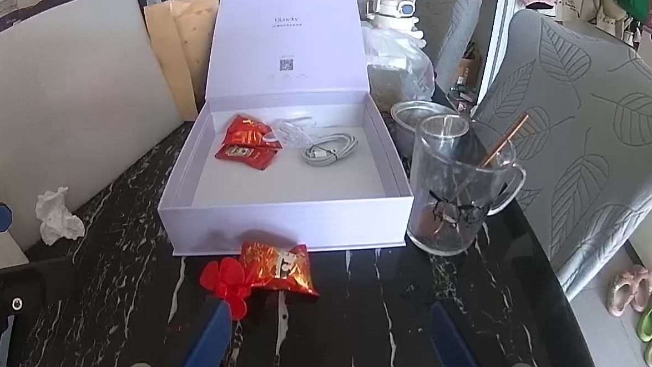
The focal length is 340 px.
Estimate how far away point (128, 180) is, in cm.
39.7
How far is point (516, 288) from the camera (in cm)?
28.3
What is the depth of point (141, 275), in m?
0.29
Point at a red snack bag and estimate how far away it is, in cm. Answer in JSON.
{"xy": [274, 268], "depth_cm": 26.6}
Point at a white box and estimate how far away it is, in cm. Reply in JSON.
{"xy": [287, 45], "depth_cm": 45.0}
